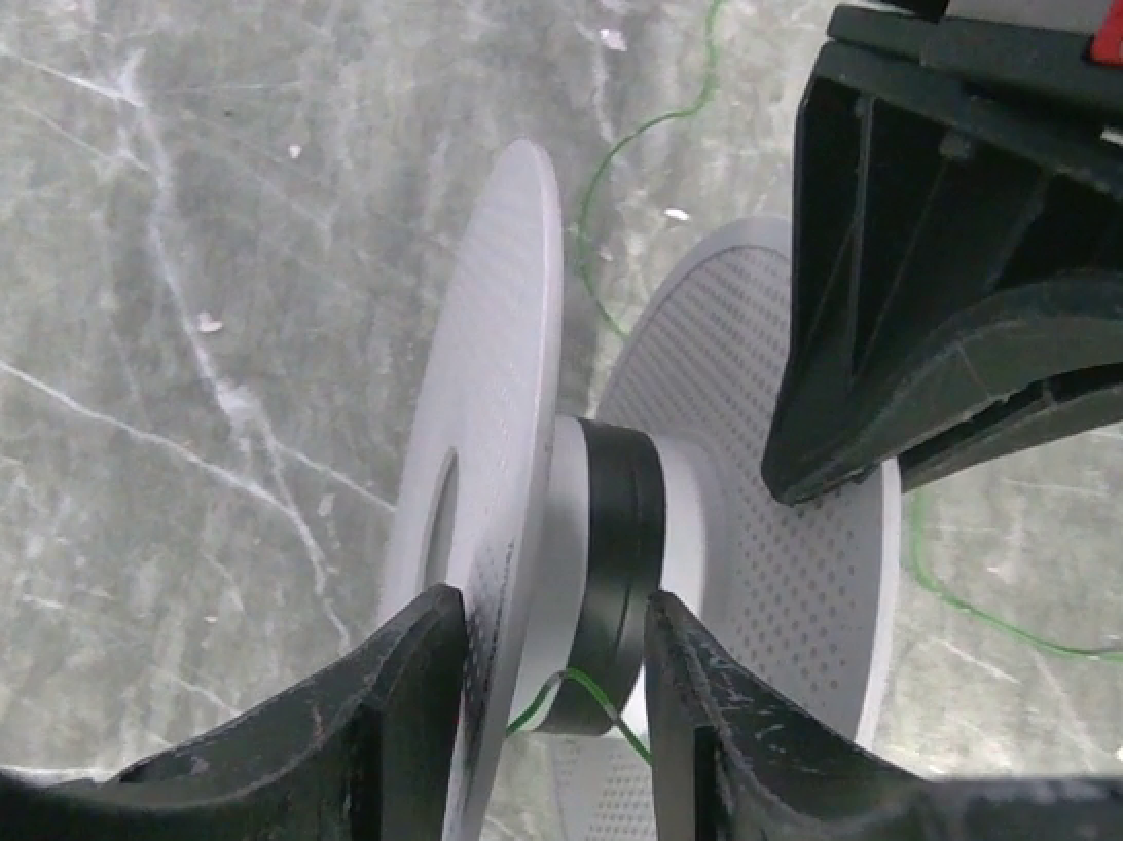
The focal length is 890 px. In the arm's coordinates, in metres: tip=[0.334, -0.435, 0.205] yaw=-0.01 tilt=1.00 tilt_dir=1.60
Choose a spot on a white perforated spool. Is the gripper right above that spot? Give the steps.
White perforated spool: at (801, 607)
Spot straight below the gripper: (553, 603)
Gap right in the image ≈ 0.045 m
Gap up in the image ≈ -0.001 m
Image right, in the arm's axes = (cos(yaw), sin(yaw)) = (cos(-0.01), sin(-0.01)) = (1.000, -0.010)
Image up, in the arm's axes = (-sin(yaw), cos(yaw)) = (0.010, 1.000)
Move = gap right * image right + gap up * image up = 0.045 * (1.000, -0.010) + (-0.001) * (0.010, 1.000) = (0.045, -0.001) m
New position = tip + move = (0.334, -0.435) + (0.045, -0.001) = (0.379, -0.436) m
Length of the move = sqrt(0.045^2 + (-0.001)^2) = 0.045 m
Lined up (within 0.02 m)? 0.045 >= 0.02, so no
